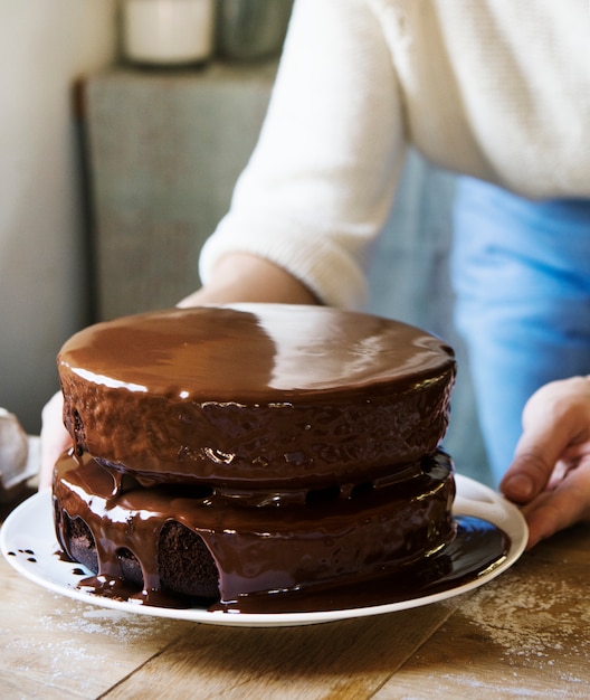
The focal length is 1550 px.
the top cake layer near column 256, row 391 len (cm):
19.5
the two-layer chocolate cake near column 251, row 452 width (cm):
19.5
the top cake layer near column 256, row 391 z-depth (cm):
76.0
